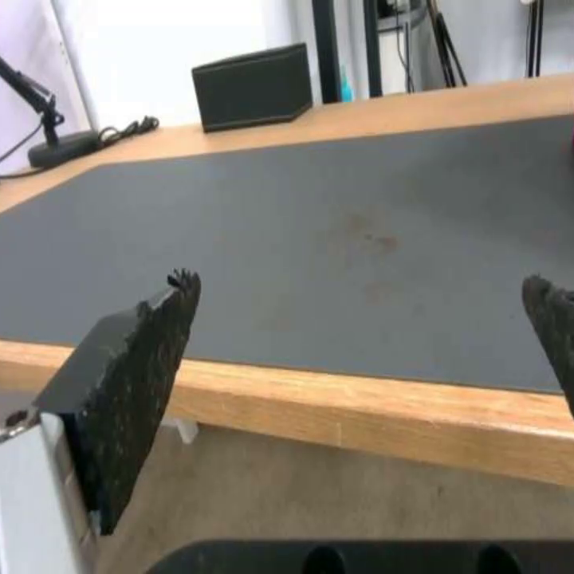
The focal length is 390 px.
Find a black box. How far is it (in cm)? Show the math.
Location: (257, 88)
Endpoints: (197, 102), (309, 79)
Span in pixels = √((309 - 197)² + (102 - 79)²) = 114 px
Real span ≈ 22.6 cm
Distance = focal length × real span / span in pixels = 390 × 22.6 / 114 = 77.3 cm
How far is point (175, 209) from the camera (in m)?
0.470
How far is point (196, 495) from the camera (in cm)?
113.4
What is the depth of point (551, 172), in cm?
36.3
